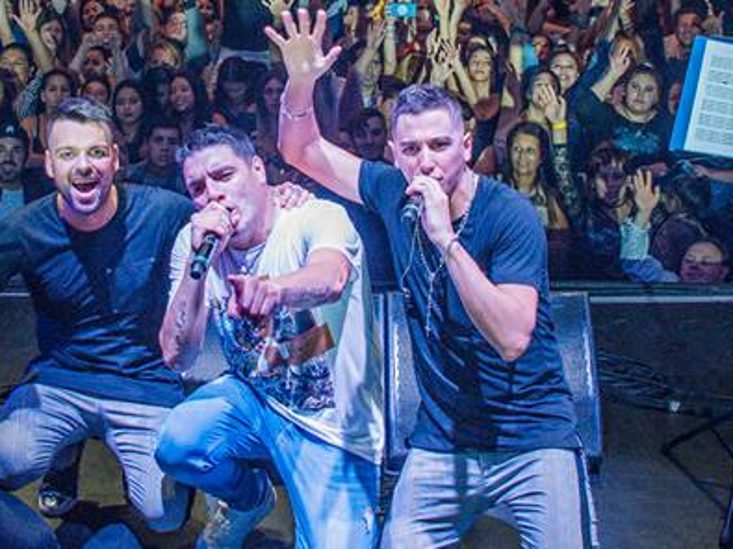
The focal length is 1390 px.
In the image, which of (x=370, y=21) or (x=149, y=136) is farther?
(x=370, y=21)

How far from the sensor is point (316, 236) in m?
4.13

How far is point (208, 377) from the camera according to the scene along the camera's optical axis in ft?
16.5

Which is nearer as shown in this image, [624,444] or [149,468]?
[149,468]

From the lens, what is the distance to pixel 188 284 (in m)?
4.00

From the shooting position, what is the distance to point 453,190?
412 cm

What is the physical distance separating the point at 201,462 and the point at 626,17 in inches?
200

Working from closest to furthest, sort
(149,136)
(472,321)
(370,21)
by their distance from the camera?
(472,321) → (149,136) → (370,21)

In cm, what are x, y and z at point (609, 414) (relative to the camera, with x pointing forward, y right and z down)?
(563, 93, 54)

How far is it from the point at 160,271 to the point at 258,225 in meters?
0.49

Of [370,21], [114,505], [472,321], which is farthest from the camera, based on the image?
[370,21]

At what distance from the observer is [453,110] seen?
403 cm

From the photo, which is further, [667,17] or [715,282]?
[667,17]

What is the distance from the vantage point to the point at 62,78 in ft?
22.6

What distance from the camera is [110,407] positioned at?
14.9 ft

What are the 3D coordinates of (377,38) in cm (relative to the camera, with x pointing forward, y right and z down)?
(753, 6, -128)

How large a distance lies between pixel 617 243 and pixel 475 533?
219 cm

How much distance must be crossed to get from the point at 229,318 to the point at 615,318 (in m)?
2.61

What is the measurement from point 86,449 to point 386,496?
1.27 m

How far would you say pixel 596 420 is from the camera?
193 inches

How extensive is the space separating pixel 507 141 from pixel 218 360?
88.5 inches

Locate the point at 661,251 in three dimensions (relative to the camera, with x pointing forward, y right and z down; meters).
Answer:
(6.64, 1.35, -0.12)

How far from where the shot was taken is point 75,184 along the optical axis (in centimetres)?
431
